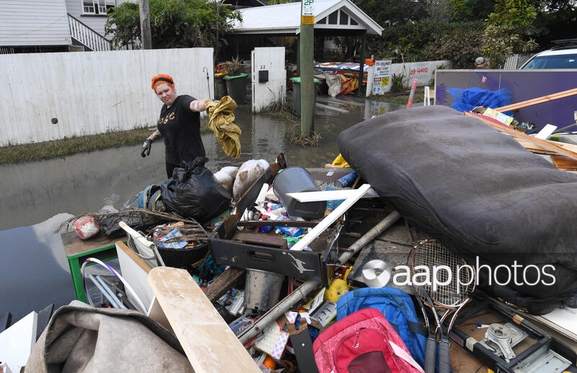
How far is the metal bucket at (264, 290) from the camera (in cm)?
239.3
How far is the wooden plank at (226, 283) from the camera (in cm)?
246.3
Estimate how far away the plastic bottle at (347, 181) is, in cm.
342.4
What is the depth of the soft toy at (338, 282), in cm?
246.3
